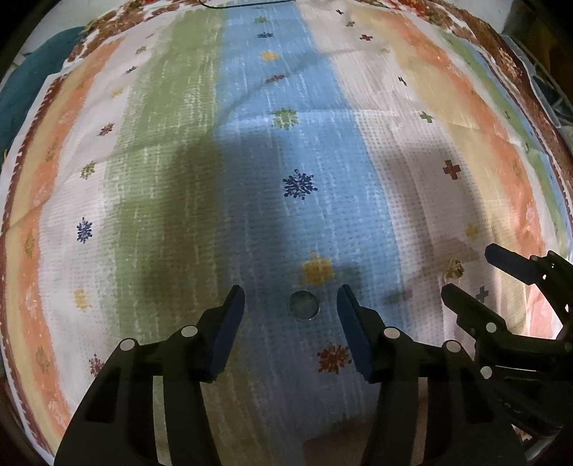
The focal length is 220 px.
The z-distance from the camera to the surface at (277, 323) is 126 mm.
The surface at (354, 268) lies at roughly 136 mm from the camera.
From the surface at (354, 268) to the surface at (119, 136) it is 239 mm.
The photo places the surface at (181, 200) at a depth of 140 mm.
